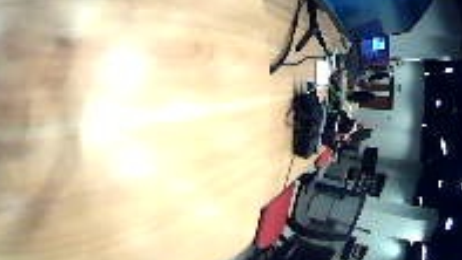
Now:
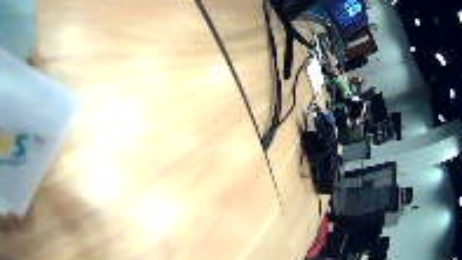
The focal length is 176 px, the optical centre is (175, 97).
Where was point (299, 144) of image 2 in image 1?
[291, 99]
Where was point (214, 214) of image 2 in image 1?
[236, 56]
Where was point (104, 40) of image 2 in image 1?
out of view
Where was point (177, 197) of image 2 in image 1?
[223, 30]
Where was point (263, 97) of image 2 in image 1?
[277, 45]
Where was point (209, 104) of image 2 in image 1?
[248, 7]
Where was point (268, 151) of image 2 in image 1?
[269, 78]
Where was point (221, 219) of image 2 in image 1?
[238, 62]
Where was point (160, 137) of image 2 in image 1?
[224, 0]
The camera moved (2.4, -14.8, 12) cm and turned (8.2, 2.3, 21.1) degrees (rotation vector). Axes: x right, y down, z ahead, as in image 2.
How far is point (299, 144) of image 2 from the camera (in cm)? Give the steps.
In image 1: (291, 99)
Lens distortion: too large to triangulate
Depth ≈ 32.6 cm
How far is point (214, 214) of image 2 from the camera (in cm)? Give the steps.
In image 1: (236, 56)
Lens distortion: too large to triangulate
Depth ≈ 12.9 cm
